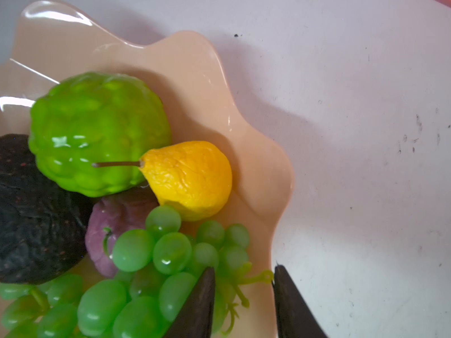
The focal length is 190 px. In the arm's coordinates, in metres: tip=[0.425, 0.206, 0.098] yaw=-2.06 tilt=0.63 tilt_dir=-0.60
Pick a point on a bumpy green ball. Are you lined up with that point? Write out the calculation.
Bumpy green ball: pixel (96, 131)
Spot straight below the gripper: (241, 268)
Gap right in the picture: about -0.076 m
Gap up in the picture: about 0.068 m
Picture right, in the arm's axes = (cos(yaw), sin(yaw)) = (cos(-2.06), sin(-2.06)) = (-0.470, -0.883)
Picture up, in the arm's axes = (-sin(yaw), cos(yaw)) = (0.883, -0.470)
Move = gap right * picture right + gap up * picture up = -0.076 * (-0.470, -0.883) + 0.068 * (0.883, -0.470) = (0.096, 0.035) m
Target = tip + move = (0.425, 0.206) + (0.096, 0.035) = (0.521, 0.241) m
Distance to move = sqrt(0.096^2 + 0.035^2) = 0.102 m
Lined up (within 0.02 m)? 0.102 >= 0.02, so no
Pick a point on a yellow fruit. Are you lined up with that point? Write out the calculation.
Yellow fruit: pixel (189, 178)
Spot straight below the gripper: (241, 268)
Gap right in the picture: about -0.031 m
Gap up in the picture: about 0.047 m
Picture right, in the arm's axes = (cos(yaw), sin(yaw)) = (cos(-2.06), sin(-2.06)) = (-0.470, -0.883)
Picture up, in the arm's axes = (-sin(yaw), cos(yaw)) = (0.883, -0.470)
Move = gap right * picture right + gap up * picture up = -0.031 * (-0.470, -0.883) + 0.047 * (0.883, -0.470) = (0.056, 0.005) m
Target = tip + move = (0.425, 0.206) + (0.056, 0.005) = (0.481, 0.211) m
Distance to move = sqrt(0.056^2 + 0.005^2) = 0.056 m
Lined up (within 0.02 m)? 0.056 >= 0.02, so no
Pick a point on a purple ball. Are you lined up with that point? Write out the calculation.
Purple ball: pixel (113, 222)
Spot straight below the gripper: (241, 268)
Gap right in the picture: about -0.077 m
Gap up in the picture: about 0.023 m
Picture right, in the arm's axes = (cos(yaw), sin(yaw)) = (cos(-2.06), sin(-2.06)) = (-0.470, -0.883)
Picture up, in the arm's axes = (-sin(yaw), cos(yaw)) = (0.883, -0.470)
Move = gap right * picture right + gap up * picture up = -0.077 * (-0.470, -0.883) + 0.023 * (0.883, -0.470) = (0.056, 0.057) m
Target = tip + move = (0.425, 0.206) + (0.056, 0.057) = (0.481, 0.263) m
Distance to move = sqrt(0.056^2 + 0.057^2) = 0.080 m
Lined up (within 0.02 m)? 0.080 >= 0.02, so no
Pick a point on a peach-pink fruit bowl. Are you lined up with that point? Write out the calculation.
Peach-pink fruit bowl: pixel (189, 58)
Spot straight below the gripper: (241, 268)
Gap right in the picture: about -0.034 m
Gap up in the picture: about 0.122 m
Picture right, in the arm's axes = (cos(yaw), sin(yaw)) = (cos(-2.06), sin(-2.06)) = (-0.470, -0.883)
Picture up, in the arm's axes = (-sin(yaw), cos(yaw)) = (0.883, -0.470)
Move = gap right * picture right + gap up * picture up = -0.034 * (-0.470, -0.883) + 0.122 * (0.883, -0.470) = (0.124, -0.027) m
Target = tip + move = (0.425, 0.206) + (0.124, -0.027) = (0.549, 0.179) m
Distance to move = sqrt(0.124^2 + (-0.027)^2) = 0.127 m
Lined up (within 0.02 m)? 0.127 >= 0.02, so no
